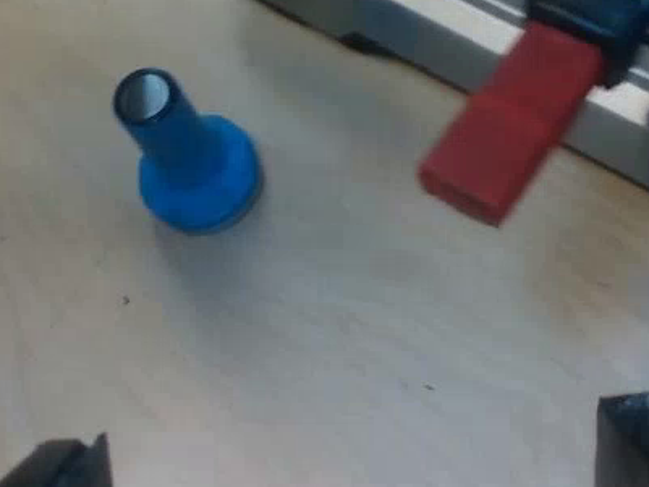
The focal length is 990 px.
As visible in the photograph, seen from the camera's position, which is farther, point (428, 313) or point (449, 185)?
point (428, 313)

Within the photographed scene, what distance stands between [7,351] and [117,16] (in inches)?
6.47

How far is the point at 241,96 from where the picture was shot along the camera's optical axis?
0.44m

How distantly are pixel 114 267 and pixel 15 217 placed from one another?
0.179ft

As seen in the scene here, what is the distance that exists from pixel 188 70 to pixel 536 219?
6.70 inches

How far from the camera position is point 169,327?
39.9cm

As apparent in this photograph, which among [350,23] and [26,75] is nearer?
[350,23]

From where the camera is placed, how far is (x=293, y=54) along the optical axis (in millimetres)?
439

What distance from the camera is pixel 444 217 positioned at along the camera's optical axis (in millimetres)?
395

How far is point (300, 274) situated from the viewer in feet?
1.30

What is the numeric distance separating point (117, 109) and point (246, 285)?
0.09 meters

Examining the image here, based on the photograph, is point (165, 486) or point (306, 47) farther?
point (306, 47)

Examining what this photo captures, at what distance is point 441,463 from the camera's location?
358 millimetres

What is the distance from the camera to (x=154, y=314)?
40.3 cm

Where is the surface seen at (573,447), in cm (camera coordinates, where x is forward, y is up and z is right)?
(35.1, -7.3, 8.9)

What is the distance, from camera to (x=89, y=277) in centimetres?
41.5

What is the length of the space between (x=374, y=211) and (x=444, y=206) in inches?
1.11

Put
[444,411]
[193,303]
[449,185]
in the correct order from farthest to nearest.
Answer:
[193,303] > [444,411] > [449,185]

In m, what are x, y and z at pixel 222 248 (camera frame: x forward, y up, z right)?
(0.409, -0.002, -0.042)

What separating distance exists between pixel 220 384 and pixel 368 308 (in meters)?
0.07

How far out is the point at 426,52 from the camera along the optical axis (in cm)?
38.6

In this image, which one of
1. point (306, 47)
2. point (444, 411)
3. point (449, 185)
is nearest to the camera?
point (449, 185)

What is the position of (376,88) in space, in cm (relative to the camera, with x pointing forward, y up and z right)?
(42.4, 6.6, 2.2)
